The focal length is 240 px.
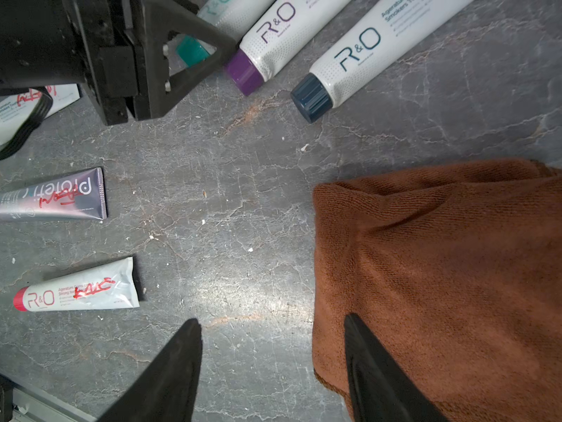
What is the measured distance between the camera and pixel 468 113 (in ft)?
0.54

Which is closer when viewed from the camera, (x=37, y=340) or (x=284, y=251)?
(x=284, y=251)

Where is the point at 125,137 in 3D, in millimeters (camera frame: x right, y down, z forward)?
(-166, -73, 243)

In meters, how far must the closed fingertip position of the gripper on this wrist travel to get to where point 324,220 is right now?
0.10

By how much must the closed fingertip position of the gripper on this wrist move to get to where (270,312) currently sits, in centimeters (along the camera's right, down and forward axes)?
(-0.6, 3.4, 11.4)

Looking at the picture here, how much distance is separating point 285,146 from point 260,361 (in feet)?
0.59

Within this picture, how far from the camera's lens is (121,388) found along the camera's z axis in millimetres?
262

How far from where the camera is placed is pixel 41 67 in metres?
0.13

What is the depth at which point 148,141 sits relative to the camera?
23.6 cm

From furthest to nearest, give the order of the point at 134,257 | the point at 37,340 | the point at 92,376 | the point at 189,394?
the point at 37,340, the point at 92,376, the point at 134,257, the point at 189,394

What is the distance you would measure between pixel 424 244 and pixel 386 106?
0.10 meters

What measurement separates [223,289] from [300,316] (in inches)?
2.92

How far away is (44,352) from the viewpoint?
29.4 cm

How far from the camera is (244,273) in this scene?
0.21 m

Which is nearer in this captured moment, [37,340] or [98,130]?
[98,130]

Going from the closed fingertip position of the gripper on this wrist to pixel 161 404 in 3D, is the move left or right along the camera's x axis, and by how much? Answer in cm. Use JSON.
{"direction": "left", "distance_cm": 2.6}

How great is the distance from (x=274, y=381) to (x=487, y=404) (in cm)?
14.9

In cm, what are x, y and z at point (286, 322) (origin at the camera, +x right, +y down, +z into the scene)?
(0.4, 9.0, 20.7)

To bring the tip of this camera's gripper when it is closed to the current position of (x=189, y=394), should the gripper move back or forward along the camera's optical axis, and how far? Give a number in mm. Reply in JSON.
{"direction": "back", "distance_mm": 18}

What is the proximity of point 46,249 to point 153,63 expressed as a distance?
0.29 meters

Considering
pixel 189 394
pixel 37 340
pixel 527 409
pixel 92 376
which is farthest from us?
pixel 37 340

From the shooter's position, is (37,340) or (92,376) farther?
(37,340)

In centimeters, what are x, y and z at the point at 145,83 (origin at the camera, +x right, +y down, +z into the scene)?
(-8.8, -7.7, 14.8)

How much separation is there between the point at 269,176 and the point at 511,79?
17.4 centimetres

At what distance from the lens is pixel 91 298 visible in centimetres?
24.5

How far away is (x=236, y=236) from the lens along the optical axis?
215mm

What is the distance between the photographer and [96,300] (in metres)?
0.24
